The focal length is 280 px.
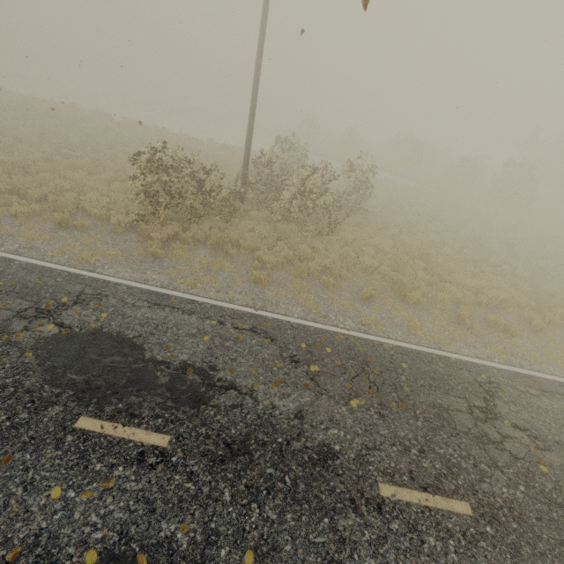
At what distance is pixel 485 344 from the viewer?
8.49 metres

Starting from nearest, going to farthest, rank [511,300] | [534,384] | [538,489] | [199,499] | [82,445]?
[199,499] → [82,445] → [538,489] → [534,384] → [511,300]

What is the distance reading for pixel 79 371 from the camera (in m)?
5.23

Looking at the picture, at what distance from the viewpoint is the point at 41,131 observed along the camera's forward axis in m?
16.7

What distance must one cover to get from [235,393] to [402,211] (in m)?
15.4

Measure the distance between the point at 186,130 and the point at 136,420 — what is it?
2909cm

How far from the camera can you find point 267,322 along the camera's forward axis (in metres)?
7.31

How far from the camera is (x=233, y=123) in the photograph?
34906mm

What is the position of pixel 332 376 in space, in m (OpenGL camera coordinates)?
(1.12, -2.09, -6.21)

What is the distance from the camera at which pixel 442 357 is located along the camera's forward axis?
7453 millimetres

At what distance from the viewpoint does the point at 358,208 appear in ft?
47.0

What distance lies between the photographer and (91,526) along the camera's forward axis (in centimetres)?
361

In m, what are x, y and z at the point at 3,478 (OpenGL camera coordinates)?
(-3.77, -2.66, -3.83)

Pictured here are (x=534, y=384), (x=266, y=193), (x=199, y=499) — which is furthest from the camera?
(x=266, y=193)

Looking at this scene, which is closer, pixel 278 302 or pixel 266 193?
pixel 278 302

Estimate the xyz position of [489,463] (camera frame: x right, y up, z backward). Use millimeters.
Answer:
(3852, -3361, -5234)

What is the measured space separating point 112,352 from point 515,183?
31771mm

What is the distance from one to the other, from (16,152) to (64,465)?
15.7m

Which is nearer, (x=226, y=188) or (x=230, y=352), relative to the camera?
(x=230, y=352)

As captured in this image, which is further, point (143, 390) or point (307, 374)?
point (307, 374)

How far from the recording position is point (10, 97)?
22.0 meters
